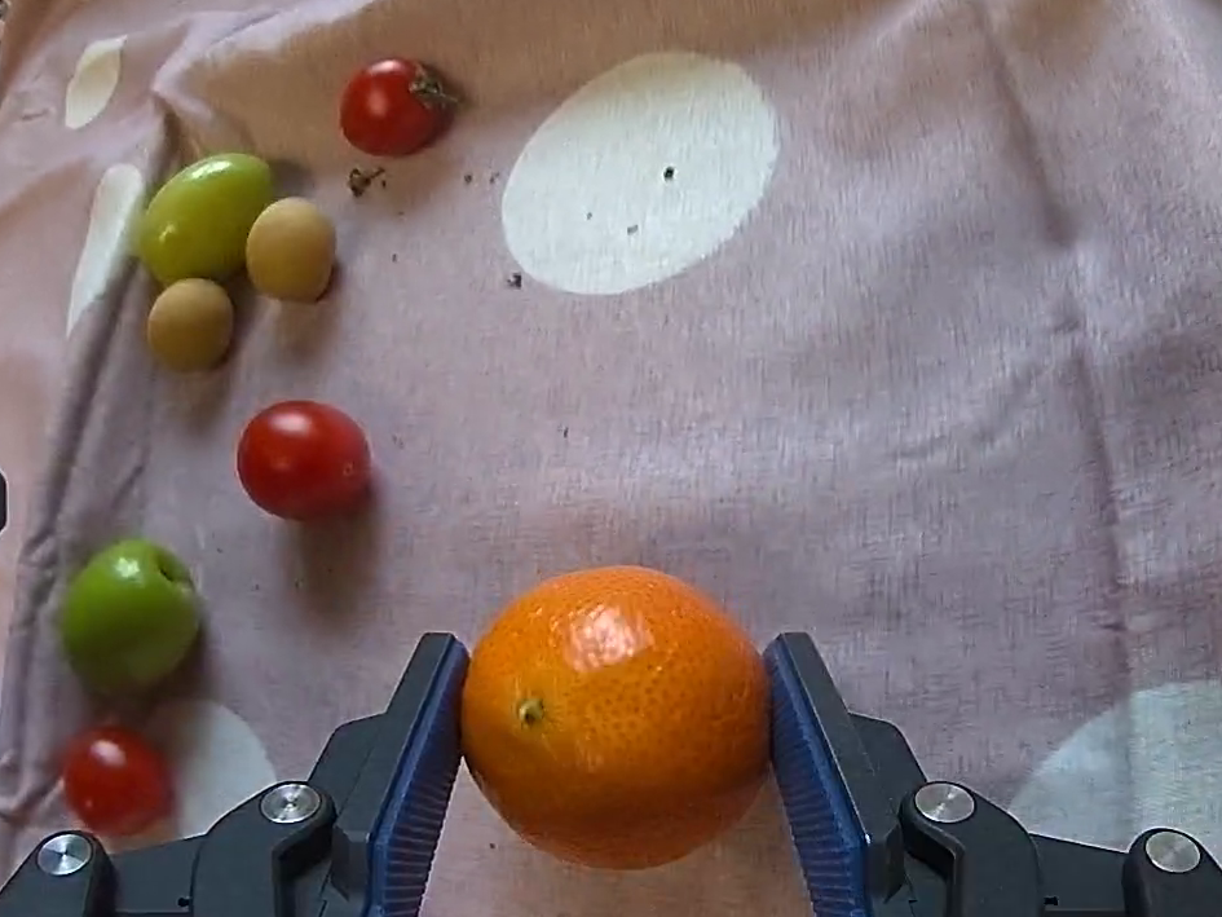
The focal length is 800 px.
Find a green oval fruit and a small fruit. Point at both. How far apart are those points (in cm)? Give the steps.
Green oval fruit: pixel (197, 223), depth ≈ 19.5 cm
Small fruit: pixel (613, 706), depth ≈ 9.4 cm
Gap across the image ≈ 15.2 cm
Depth gap = 19.5 − 9.4 = 10.1 cm
Distance = √(gap across the image² + depth gap²) = √(15.2² + 10.1²) = 18.2 cm
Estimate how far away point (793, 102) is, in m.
0.17
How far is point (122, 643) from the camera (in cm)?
15.3
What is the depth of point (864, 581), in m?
0.12
